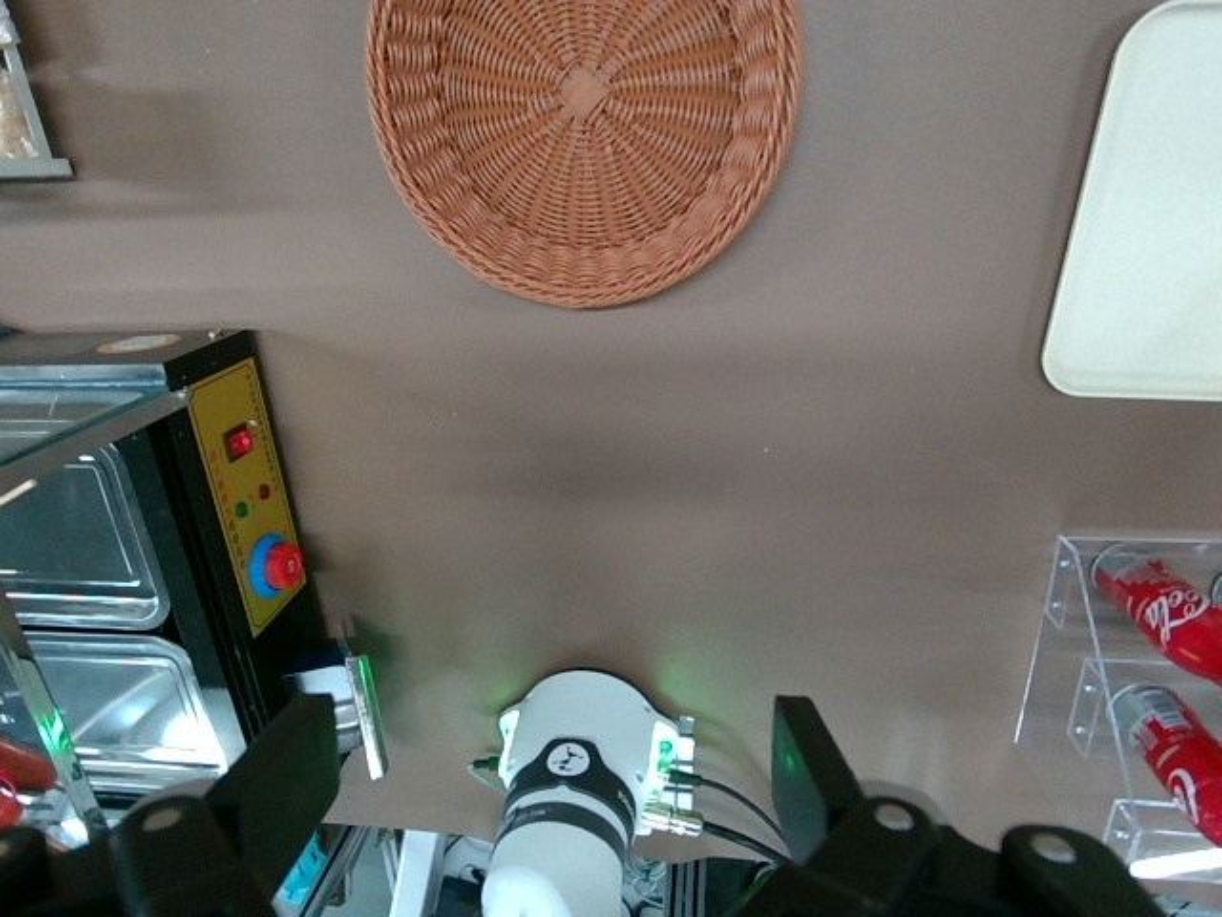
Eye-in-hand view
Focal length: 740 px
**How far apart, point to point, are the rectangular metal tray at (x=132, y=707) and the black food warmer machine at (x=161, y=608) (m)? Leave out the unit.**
0.141

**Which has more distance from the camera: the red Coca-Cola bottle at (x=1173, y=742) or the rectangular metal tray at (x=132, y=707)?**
rectangular metal tray

